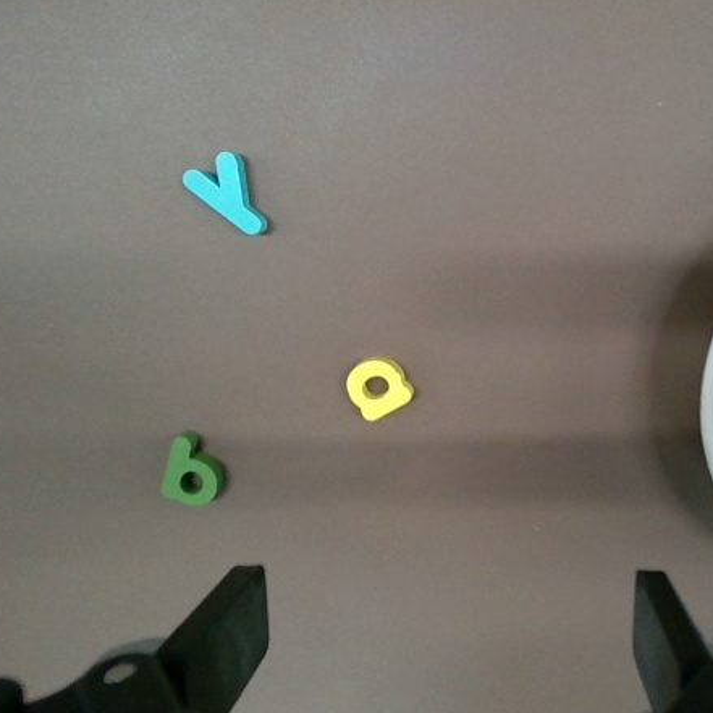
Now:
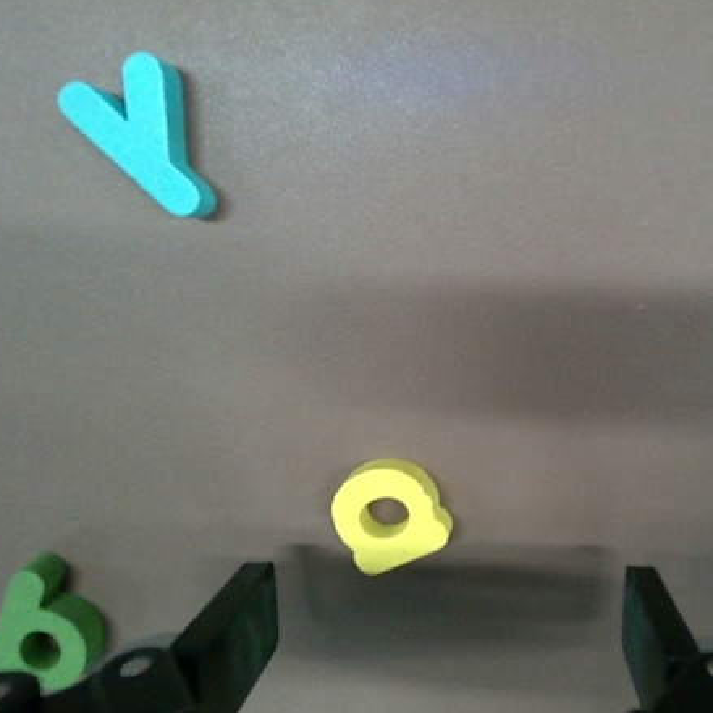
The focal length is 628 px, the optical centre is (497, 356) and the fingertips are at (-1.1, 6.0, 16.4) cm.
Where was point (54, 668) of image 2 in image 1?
[199, 492]
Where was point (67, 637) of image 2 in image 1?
[206, 474]
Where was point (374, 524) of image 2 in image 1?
[369, 392]
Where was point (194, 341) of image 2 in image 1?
[261, 302]
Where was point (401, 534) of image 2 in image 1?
[385, 396]
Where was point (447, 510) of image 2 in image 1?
[409, 381]
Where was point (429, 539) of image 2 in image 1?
[401, 398]
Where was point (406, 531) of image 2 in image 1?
[388, 394]
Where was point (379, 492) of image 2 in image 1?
[371, 374]
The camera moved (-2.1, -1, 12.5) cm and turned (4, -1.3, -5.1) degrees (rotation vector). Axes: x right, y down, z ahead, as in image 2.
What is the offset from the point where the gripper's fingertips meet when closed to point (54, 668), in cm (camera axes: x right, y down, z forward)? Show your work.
In image 1: (199, 492)
Lens distortion: small
Corrected for the turn = (199, 492) rotated by (-4, 1.3, 5.1) degrees = (199, 510)
Disparity in y = 510 - 668 = -158 px
Pixels from centre = 510 - 356 = 154 px
Depth = (focal length * move down - pixels from centre * move ahead) / disparity = (628 * (-1) - 154 * 12.5) / (-158) = (-628 - 1925) / (-158) = -2553 / (-158) = 16.2 cm
Right of the camera ≈ -11.6 cm
Down from the camera ≈ 8.2 cm
From the fingertips = (right, down, depth) - fingertips = (-11.6, 8.2, 16.2) - (-1.1, 6.0, 16.4) = (-10.5, 2.2, -0.2) cm
Is that point where the fingertips would close? no
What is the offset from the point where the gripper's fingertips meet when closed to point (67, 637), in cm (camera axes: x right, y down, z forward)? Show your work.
In image 1: (206, 474)
Lens distortion: small
Corrected for the turn = (206, 474) rotated by (-4, 1.3, 5.1) degrees = (208, 493)
Disparity in y = 493 - 637 = -144 px
Pixels from centre = 493 - 356 = 137 px
Depth = (focal length * move down - pixels from centre * move ahead) / disparity = (628 * (-1) - 137 * 12.5) / (-144) = (-628 - 1712.5) / (-144) = -2340.5 / (-144) = 16.3 cm
Right of the camera ≈ -11.3 cm
Down from the camera ≈ 7.4 cm
From the fingertips = (right, down, depth) - fingertips = (-11.3, 7.4, 16.3) - (-1.1, 6.0, 16.4) = (-10.2, 1.4, -0.1) cm
Is that point where the fingertips would close? no
